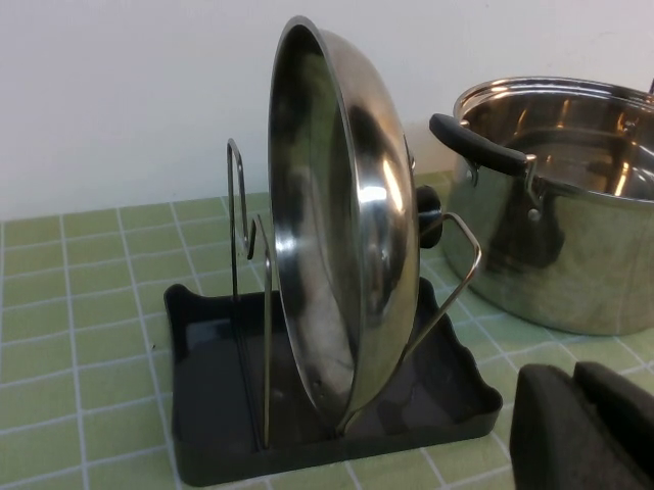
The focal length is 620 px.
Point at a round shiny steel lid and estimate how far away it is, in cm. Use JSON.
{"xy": [339, 158], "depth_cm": 39.1}
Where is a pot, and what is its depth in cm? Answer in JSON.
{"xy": [553, 191], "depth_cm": 42.4}
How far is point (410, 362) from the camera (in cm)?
45.6
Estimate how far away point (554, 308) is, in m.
0.482
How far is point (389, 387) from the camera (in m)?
0.435
